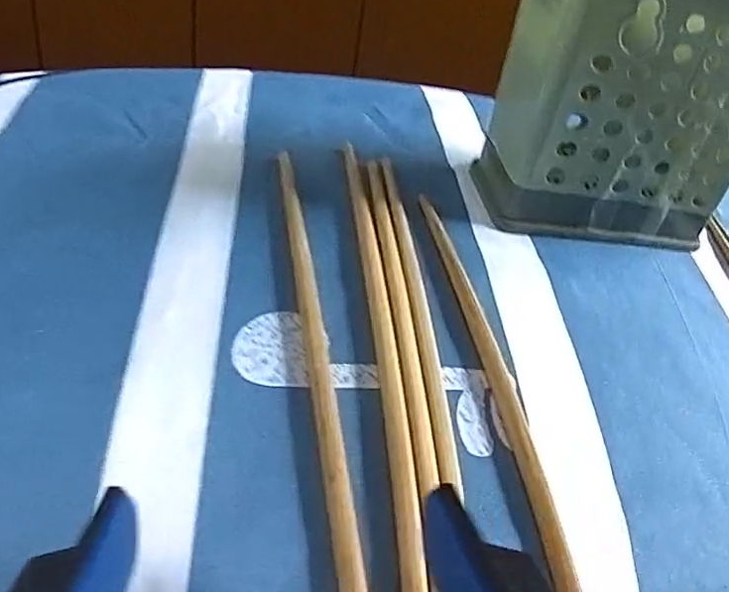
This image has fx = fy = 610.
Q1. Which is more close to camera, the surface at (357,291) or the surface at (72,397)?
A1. That's the surface at (72,397).

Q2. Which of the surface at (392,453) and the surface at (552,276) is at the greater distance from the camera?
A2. It would be the surface at (552,276).

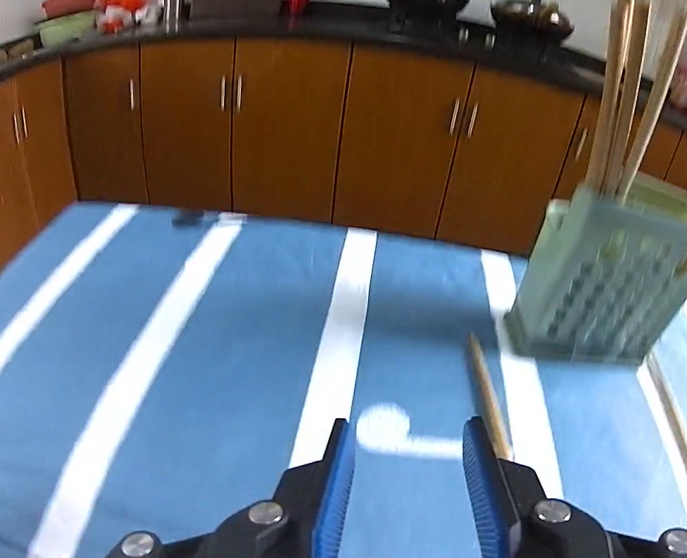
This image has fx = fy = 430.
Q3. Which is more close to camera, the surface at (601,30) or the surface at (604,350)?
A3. That's the surface at (604,350).

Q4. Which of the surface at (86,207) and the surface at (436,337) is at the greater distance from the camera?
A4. It would be the surface at (86,207).

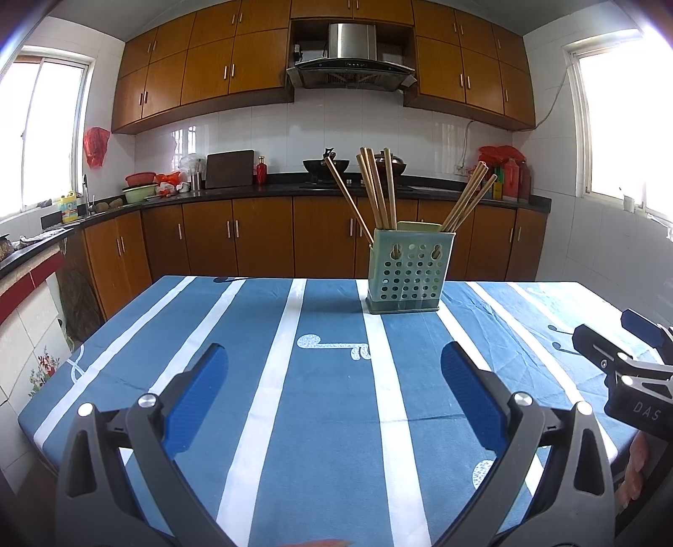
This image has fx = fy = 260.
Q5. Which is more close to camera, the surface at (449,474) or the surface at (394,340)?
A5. That's the surface at (449,474).

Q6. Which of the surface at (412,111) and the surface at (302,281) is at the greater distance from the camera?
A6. It would be the surface at (412,111).

